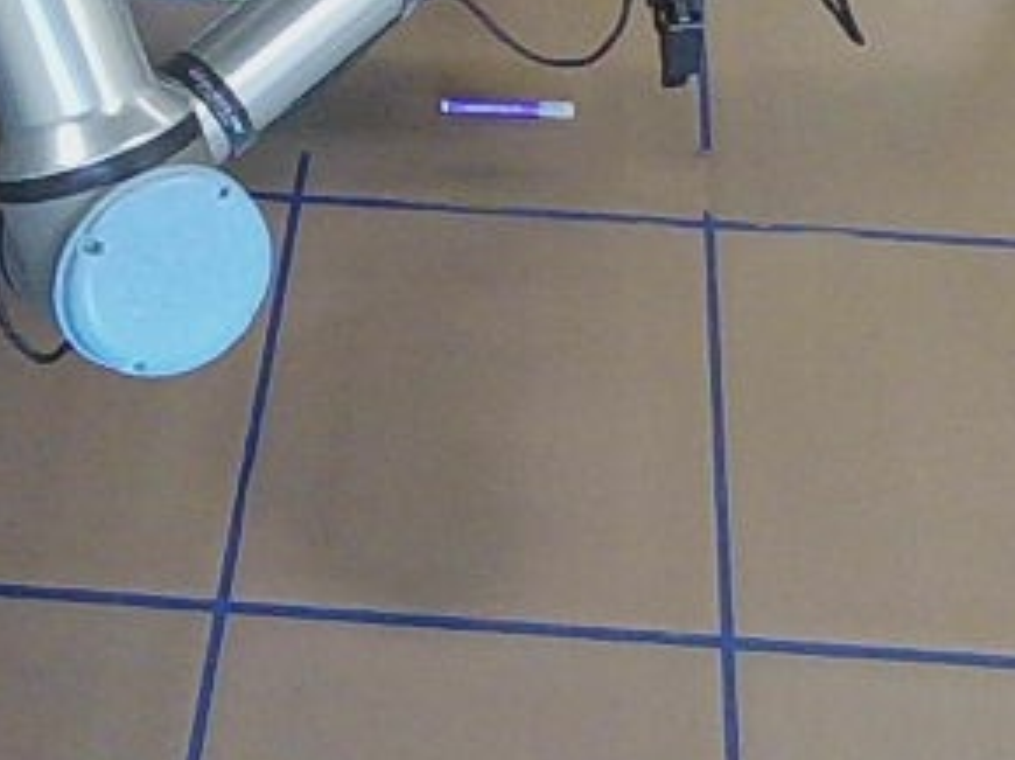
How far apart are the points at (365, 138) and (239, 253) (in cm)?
61.8
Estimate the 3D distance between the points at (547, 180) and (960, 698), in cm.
58.0
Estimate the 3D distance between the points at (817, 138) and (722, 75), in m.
0.121
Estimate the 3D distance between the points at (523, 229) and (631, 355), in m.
0.166
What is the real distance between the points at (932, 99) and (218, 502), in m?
0.817
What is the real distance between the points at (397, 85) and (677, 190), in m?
0.311
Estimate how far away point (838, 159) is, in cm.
128.7
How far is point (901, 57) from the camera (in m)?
1.362
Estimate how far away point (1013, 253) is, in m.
1.219
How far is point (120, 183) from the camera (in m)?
0.656
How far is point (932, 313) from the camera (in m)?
1.184
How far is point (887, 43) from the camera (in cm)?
137.4
